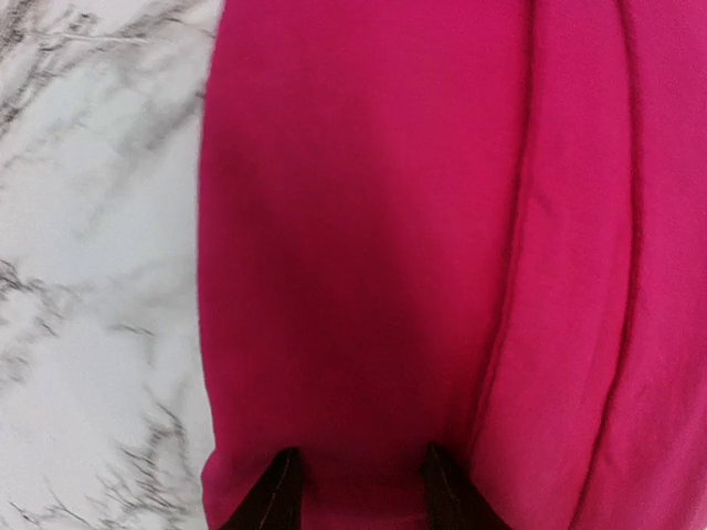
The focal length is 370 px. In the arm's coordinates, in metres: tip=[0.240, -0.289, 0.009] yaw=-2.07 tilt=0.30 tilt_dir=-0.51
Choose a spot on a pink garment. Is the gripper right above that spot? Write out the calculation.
Pink garment: at (453, 226)
Going straight down, the gripper lands at: (364, 466)
Gap right in the picture ~ 0.021 m
Gap up in the picture ~ 0.064 m
Picture right, in the arm's axes = (cos(yaw), sin(yaw)) = (cos(-2.07), sin(-2.07)) = (-0.479, -0.878)
Picture up, in the arm's axes = (-sin(yaw), cos(yaw)) = (0.878, -0.479)
Move = gap right * picture right + gap up * picture up = 0.021 * (-0.479, -0.878) + 0.064 * (0.878, -0.479) = (0.046, -0.049) m
Goal = tip + move = (0.240, -0.289) + (0.046, -0.049) = (0.286, -0.338) m
Distance to move = sqrt(0.046**2 + (-0.049)**2) = 0.067 m
Lined up (within 0.02 m)? 0.067 >= 0.02, so no
